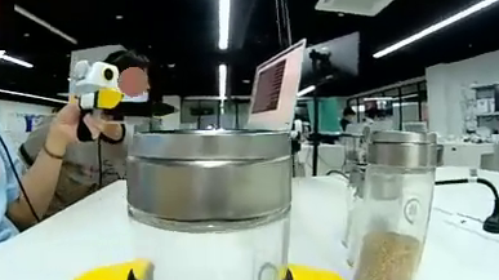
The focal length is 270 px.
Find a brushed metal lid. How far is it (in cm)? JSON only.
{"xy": [208, 173], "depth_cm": 7.0}
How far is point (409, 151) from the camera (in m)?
0.137
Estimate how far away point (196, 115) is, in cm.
512.0
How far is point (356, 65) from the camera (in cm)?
164.3
